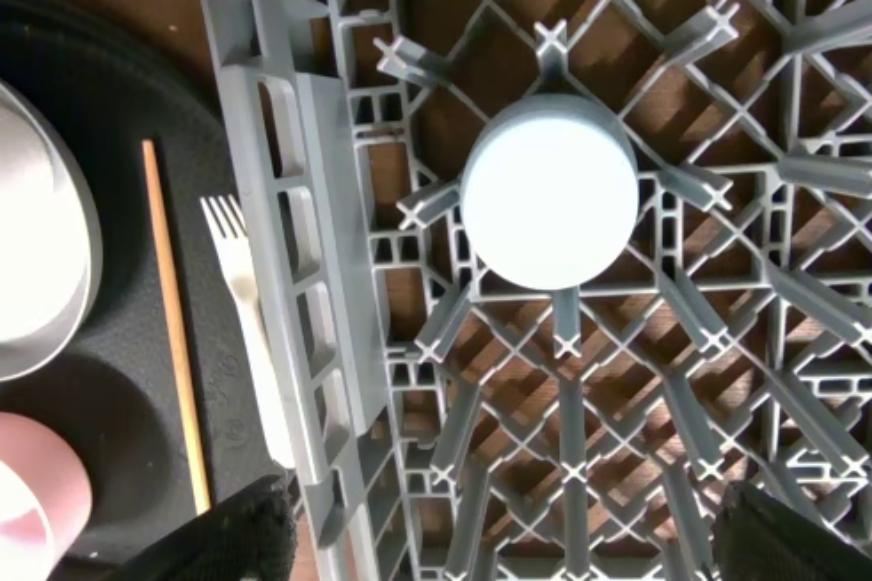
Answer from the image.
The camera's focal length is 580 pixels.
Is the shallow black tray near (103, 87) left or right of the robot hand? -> Hmm, left.
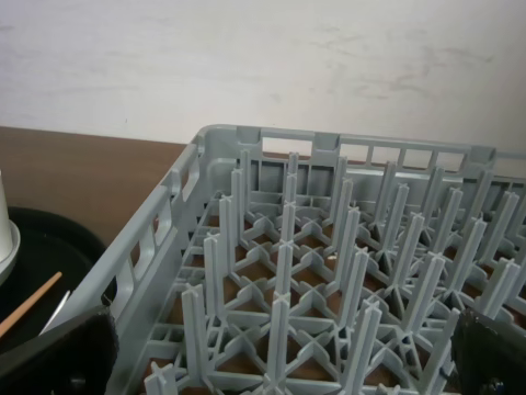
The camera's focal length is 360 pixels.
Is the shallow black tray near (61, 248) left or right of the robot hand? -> Hmm, left.
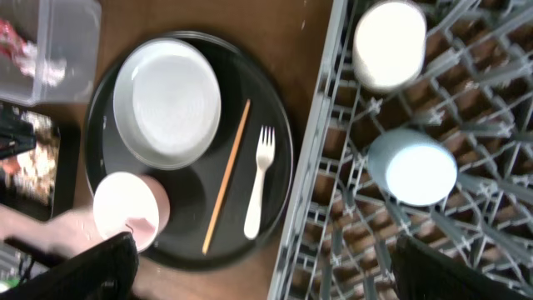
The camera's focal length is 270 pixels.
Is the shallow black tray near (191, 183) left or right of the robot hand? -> Hmm, left.
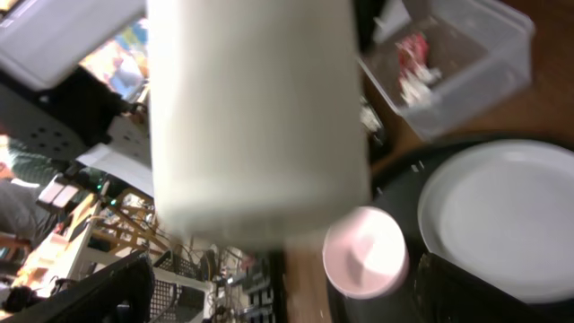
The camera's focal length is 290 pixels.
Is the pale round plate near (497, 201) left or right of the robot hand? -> Hmm, right.
